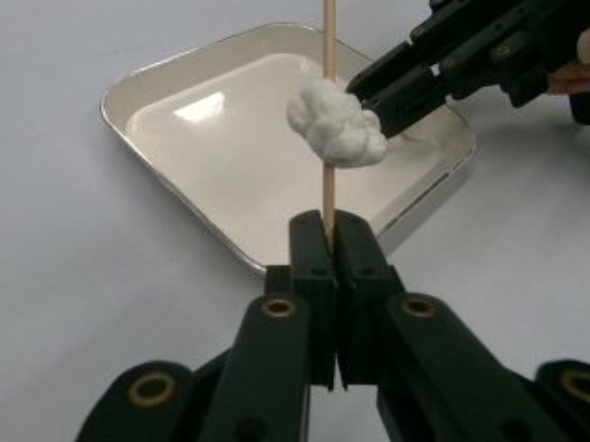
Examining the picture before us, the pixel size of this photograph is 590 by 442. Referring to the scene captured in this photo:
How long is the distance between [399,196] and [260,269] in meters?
0.088

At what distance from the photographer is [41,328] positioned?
137 mm

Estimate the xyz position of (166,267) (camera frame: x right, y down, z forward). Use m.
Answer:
(-0.051, 0.019, 0.159)

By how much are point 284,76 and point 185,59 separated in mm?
62

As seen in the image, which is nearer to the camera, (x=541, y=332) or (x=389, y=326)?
(x=389, y=326)

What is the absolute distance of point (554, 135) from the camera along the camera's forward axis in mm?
252

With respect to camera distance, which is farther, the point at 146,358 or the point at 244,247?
the point at 244,247

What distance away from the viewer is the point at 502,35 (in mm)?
169

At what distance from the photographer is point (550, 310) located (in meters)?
0.171

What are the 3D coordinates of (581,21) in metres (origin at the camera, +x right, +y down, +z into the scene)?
(0.115, -0.080, 0.162)

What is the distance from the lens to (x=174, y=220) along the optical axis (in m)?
0.174

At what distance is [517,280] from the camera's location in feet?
0.587

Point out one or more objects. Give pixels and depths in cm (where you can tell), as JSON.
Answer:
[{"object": "skewer", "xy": [329, 194]}, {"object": "tray", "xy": [170, 78], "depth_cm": 21.8}]

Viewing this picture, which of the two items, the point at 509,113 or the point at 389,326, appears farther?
the point at 509,113

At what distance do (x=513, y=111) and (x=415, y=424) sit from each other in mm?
256

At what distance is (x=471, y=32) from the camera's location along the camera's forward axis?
0.206m

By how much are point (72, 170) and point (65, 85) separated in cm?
6.9

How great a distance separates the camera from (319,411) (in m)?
0.134
